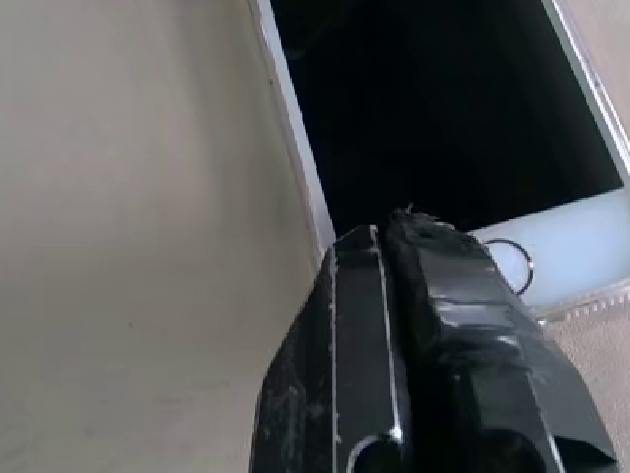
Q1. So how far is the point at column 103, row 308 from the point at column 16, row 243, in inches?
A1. About 0.9in

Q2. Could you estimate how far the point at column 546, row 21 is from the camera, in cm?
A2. About 11.5cm

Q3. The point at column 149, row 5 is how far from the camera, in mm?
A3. About 133mm

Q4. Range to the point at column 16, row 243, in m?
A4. About 0.120m

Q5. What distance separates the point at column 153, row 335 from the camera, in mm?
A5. About 113mm

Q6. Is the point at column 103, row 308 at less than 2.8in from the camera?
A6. Nope

